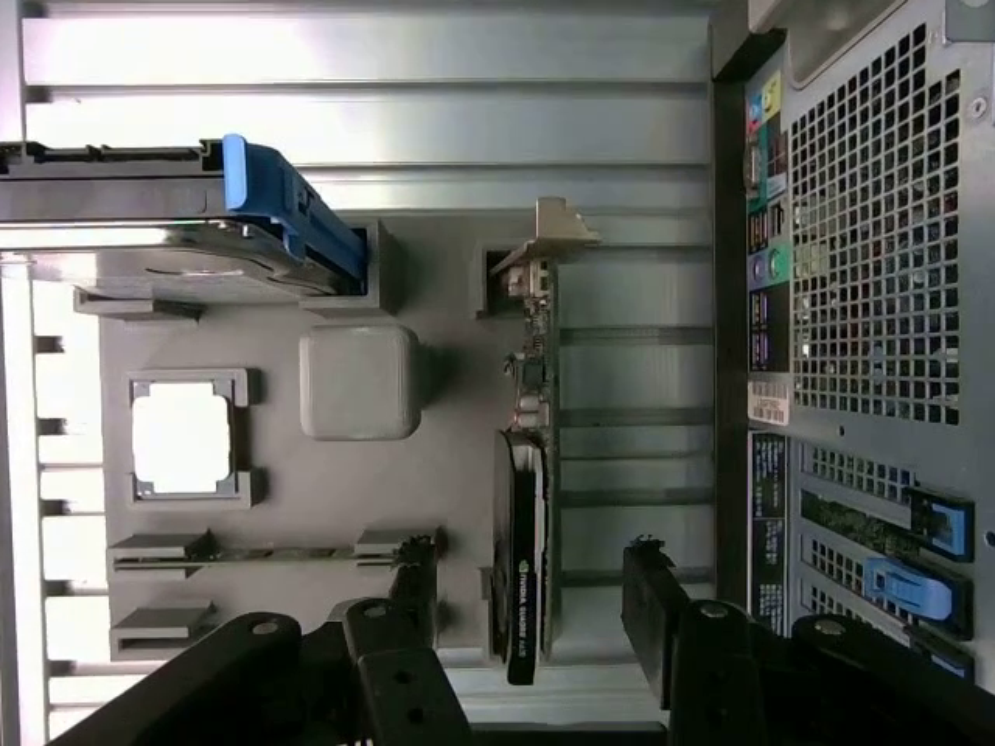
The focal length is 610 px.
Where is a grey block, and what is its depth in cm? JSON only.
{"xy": [361, 381], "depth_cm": 15.1}
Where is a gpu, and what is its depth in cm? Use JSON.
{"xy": [529, 515], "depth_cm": 21.8}
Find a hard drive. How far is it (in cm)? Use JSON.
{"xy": [173, 218], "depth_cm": 14.0}
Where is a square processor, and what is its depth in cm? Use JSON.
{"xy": [184, 437], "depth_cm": 27.4}
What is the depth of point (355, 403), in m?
0.151
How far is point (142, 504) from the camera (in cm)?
27.7
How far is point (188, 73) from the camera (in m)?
0.291
